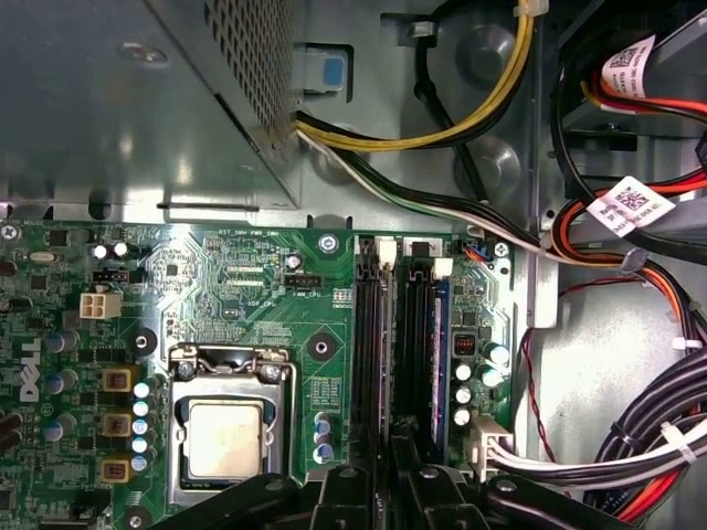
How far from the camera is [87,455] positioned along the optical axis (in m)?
0.182

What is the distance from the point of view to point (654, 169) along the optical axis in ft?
0.629

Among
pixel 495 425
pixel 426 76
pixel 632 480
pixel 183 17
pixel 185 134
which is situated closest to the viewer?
pixel 183 17

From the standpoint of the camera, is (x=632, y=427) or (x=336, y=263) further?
(x=336, y=263)

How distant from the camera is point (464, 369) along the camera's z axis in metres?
0.174

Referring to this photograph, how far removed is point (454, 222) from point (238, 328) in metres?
0.103

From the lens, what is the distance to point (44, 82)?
0.065 metres

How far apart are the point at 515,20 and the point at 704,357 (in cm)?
15.8

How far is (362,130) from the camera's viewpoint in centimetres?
19.6

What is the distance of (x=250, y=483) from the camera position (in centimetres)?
9.9

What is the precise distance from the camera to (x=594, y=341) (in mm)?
202

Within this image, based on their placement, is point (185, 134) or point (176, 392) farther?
point (176, 392)

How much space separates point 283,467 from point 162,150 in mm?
134

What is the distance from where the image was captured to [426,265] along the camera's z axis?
17.1 cm

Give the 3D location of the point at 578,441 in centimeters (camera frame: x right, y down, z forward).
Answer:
(10.5, 7.9, 20.2)

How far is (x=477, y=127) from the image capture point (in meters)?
0.143

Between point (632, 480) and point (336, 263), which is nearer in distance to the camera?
point (632, 480)

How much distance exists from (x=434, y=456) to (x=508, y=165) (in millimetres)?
128

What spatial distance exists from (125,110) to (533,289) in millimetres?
171

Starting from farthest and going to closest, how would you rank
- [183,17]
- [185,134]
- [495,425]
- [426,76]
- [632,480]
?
[426,76]
[495,425]
[632,480]
[185,134]
[183,17]

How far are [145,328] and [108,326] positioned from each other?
0.051ft

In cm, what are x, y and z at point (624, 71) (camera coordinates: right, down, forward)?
(8.1, -5.9, 12.8)

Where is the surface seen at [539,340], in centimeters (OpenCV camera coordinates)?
(8.5, 3.2, 19.8)
